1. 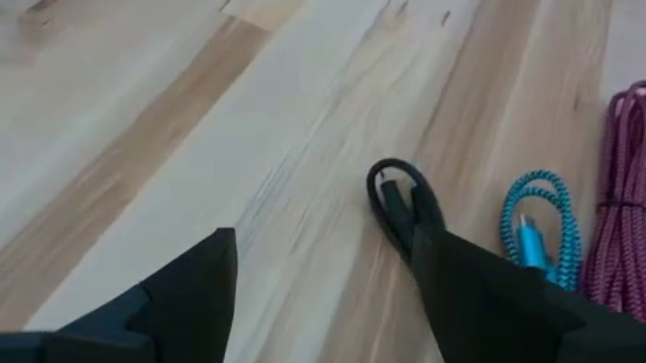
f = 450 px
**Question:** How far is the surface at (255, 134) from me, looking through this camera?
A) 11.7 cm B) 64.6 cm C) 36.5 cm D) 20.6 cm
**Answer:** D)

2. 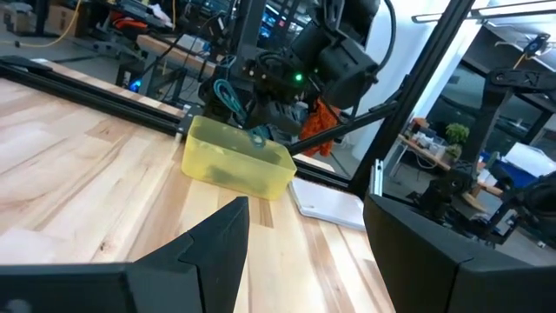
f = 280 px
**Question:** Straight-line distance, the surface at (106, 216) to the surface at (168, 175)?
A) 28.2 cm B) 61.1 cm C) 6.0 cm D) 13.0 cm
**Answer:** D)

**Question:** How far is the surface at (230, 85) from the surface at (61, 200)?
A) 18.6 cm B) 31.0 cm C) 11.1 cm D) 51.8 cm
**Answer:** B)

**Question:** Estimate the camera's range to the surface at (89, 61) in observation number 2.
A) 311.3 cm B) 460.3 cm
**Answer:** A)

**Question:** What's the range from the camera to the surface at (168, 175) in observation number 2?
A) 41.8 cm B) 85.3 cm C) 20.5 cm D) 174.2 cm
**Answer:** A)

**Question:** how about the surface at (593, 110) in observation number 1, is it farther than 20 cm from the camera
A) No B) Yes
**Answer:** B)

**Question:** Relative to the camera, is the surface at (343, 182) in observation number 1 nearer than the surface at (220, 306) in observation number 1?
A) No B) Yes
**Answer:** A)

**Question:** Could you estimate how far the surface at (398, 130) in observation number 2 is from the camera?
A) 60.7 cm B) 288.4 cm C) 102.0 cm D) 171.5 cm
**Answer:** A)

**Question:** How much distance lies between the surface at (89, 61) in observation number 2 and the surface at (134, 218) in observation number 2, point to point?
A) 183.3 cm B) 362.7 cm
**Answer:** B)

